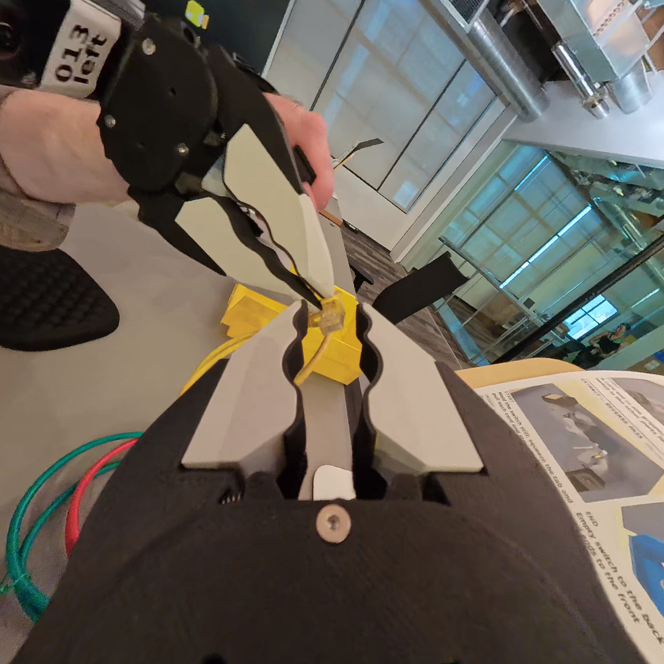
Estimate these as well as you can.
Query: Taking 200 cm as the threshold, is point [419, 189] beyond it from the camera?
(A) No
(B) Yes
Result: B
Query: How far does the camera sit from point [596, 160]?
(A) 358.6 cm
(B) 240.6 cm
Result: A
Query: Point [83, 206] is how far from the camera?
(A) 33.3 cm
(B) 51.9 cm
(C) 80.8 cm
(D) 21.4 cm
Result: B
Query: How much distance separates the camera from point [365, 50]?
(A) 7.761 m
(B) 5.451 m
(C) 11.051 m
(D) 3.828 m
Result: D
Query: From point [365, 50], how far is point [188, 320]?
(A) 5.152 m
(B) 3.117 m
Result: A
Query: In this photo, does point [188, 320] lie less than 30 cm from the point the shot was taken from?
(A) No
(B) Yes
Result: A
